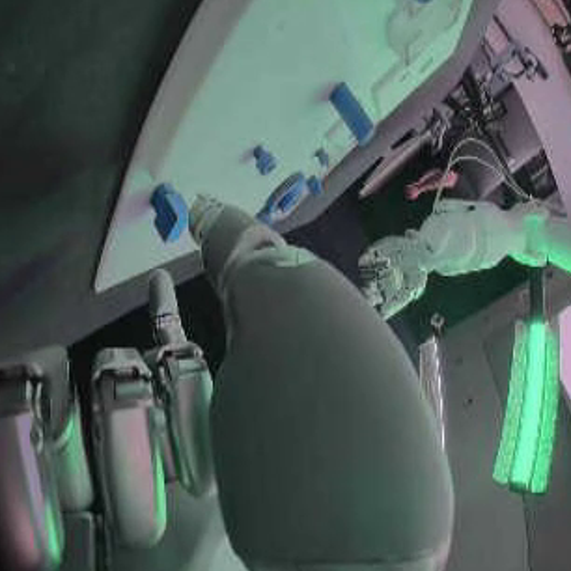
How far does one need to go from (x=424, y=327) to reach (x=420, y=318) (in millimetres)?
99

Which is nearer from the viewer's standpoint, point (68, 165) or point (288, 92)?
point (68, 165)

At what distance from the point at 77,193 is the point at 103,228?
0.038 metres

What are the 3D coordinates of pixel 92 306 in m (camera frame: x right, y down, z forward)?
(-0.181, 0.012, 0.190)

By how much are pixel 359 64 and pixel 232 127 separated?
114 millimetres

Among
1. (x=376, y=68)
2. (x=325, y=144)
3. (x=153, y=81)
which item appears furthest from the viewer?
(x=325, y=144)

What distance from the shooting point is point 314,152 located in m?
0.295

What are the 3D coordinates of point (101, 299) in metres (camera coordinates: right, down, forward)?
(-0.172, 0.007, 0.195)

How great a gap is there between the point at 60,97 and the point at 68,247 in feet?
0.274

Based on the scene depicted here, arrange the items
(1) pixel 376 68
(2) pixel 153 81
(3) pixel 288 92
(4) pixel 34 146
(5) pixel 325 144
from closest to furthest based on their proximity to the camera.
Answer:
(4) pixel 34 146 → (2) pixel 153 81 → (3) pixel 288 92 → (1) pixel 376 68 → (5) pixel 325 144

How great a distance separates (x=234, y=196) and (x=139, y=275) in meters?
0.114

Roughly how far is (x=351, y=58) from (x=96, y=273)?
0.734 feet

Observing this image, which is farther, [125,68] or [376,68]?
[376,68]

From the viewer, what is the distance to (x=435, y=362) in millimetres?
2372

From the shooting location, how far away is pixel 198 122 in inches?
4.15

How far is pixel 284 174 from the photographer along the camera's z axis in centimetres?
28.3

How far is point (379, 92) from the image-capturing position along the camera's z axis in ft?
0.799

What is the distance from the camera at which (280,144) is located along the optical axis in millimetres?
199

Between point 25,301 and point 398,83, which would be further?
point 398,83

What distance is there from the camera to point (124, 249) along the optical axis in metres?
0.157

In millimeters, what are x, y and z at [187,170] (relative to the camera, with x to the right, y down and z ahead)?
(-54, -55, 133)

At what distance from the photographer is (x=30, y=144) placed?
0.056 metres

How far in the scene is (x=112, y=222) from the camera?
0.411 feet
